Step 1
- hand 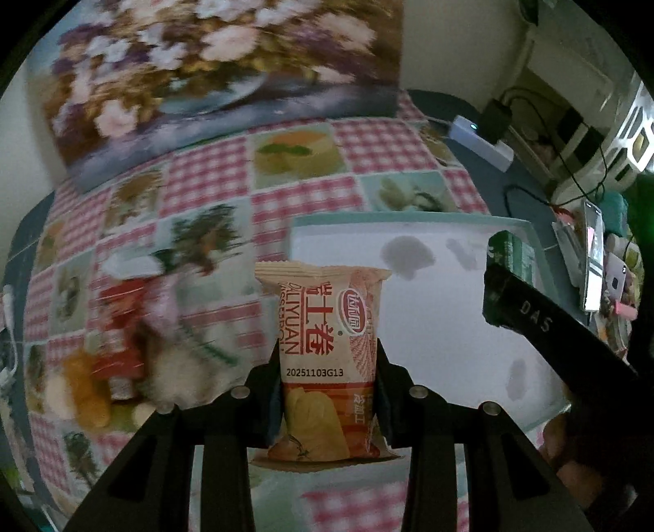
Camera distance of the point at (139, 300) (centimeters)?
16.8cm
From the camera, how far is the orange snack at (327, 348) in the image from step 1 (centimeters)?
9.0cm
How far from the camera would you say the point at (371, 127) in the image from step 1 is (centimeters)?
31.5cm
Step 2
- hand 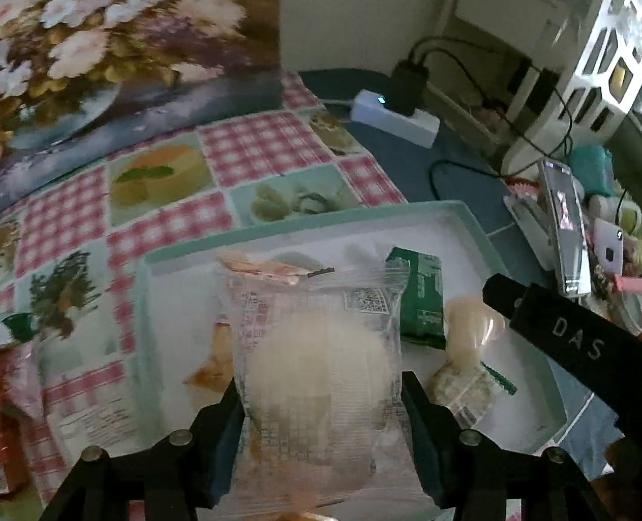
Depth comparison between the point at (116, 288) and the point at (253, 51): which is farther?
The point at (253, 51)
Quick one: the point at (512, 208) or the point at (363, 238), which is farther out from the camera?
The point at (512, 208)
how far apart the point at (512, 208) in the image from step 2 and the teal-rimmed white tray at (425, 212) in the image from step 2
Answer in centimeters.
15.6cm
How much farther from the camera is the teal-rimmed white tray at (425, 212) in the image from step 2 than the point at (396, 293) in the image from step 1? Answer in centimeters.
5.4cm
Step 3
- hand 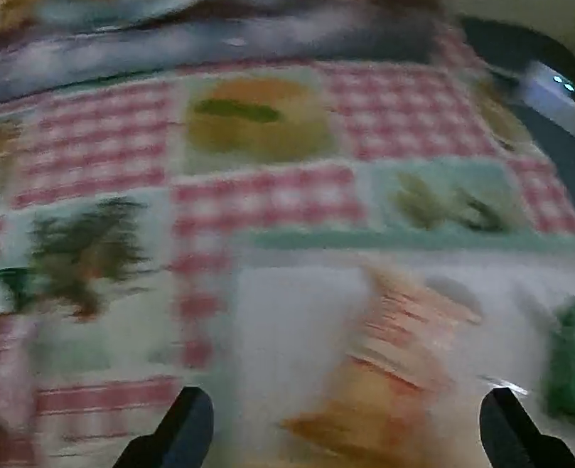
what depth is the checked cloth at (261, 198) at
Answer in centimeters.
27.2cm
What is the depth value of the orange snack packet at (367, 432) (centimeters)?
16.2cm
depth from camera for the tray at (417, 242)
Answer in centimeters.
23.1cm
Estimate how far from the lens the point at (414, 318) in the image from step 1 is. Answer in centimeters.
21.3cm
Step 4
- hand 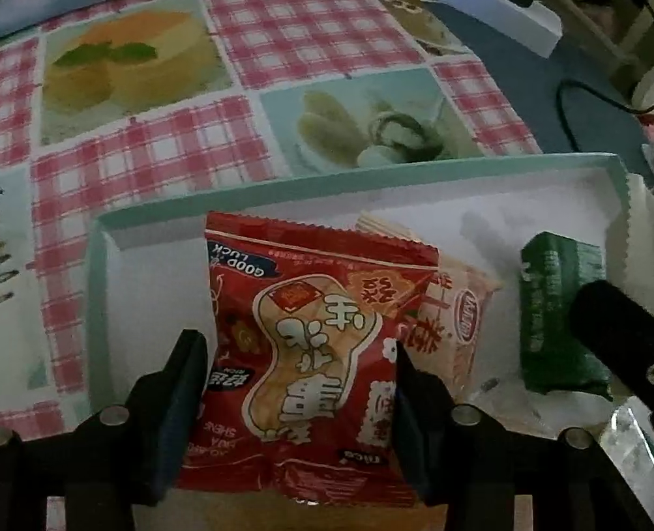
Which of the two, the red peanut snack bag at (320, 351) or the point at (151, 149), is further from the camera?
The point at (151, 149)
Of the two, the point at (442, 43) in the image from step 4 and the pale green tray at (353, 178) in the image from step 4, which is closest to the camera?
The pale green tray at (353, 178) in the image from step 4
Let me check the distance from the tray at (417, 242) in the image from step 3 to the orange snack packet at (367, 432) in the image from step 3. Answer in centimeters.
11.0cm
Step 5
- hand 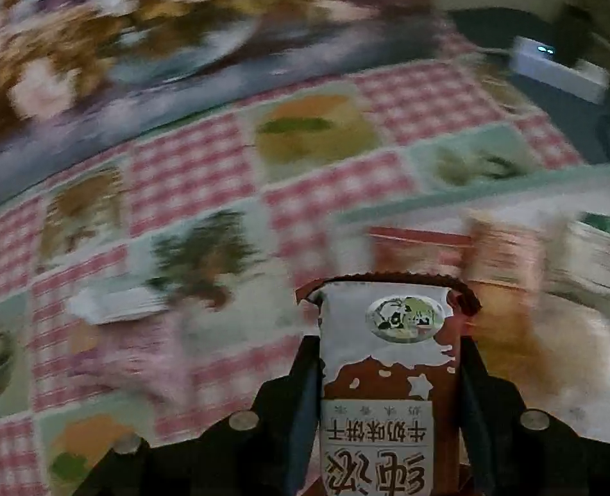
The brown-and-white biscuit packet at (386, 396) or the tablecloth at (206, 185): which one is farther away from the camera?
The tablecloth
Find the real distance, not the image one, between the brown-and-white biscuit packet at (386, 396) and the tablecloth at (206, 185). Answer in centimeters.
27.8cm
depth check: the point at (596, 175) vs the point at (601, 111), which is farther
The point at (601, 111)
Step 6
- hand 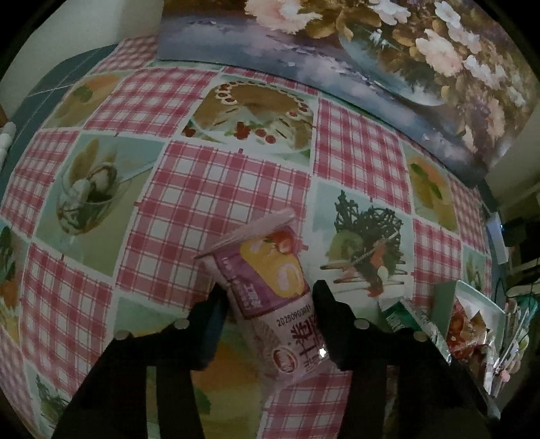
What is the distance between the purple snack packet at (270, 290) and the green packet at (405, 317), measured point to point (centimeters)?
11.2cm
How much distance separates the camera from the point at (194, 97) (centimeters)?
16.6cm
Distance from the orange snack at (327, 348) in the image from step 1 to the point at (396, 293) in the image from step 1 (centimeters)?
14.7cm
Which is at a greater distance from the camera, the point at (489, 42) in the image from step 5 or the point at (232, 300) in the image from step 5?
The point at (489, 42) in the image from step 5
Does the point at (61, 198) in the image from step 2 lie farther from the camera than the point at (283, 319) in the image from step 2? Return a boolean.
True
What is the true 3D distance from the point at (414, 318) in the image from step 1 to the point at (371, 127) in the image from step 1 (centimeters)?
27.8cm
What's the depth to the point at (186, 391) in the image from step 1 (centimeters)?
15.1cm
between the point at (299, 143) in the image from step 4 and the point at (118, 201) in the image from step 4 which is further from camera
The point at (299, 143) in the image from step 4
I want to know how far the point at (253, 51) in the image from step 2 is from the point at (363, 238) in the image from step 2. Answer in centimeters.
26.9cm
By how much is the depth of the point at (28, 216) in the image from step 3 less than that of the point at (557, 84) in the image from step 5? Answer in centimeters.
9.3cm
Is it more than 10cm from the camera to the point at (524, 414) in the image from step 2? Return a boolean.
True
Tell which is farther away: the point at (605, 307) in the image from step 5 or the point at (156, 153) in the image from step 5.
The point at (156, 153) in the image from step 5
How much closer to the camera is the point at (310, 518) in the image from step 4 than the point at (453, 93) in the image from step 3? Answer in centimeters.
22.6cm
